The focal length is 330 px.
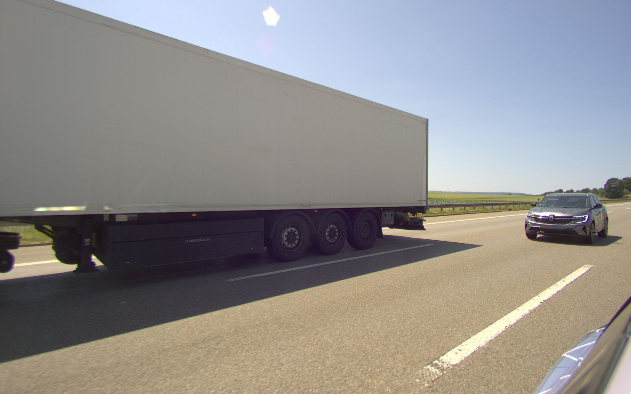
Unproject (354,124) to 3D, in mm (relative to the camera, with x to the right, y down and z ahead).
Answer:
(1139, -1737, 8553)

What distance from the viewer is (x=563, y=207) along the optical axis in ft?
35.5

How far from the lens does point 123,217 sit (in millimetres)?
5306

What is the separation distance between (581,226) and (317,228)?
28.7 feet

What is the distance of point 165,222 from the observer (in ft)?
18.9

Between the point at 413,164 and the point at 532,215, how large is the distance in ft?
16.2

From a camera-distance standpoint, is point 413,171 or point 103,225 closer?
point 103,225

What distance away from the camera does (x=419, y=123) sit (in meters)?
10.6

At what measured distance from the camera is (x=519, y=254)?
8.01m

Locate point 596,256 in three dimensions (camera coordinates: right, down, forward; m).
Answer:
(6.96, 1.48, 7.97)

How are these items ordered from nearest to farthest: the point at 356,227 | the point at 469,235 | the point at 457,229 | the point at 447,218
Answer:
the point at 356,227 → the point at 469,235 → the point at 457,229 → the point at 447,218

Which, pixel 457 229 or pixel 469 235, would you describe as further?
pixel 457 229

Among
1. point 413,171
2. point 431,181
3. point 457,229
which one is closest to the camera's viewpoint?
point 413,171

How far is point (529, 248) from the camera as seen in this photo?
910cm

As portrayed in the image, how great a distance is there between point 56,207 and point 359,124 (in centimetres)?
664

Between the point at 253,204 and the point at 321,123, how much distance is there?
2.63 metres

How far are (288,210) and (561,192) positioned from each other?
1080 centimetres

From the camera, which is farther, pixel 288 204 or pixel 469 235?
pixel 469 235

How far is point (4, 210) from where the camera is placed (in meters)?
4.15

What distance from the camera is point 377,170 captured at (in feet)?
30.2

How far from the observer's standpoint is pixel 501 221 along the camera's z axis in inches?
713

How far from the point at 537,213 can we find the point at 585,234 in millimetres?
1421

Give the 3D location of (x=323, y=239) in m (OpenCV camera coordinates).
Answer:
(0.29, 1.07, 7.87)
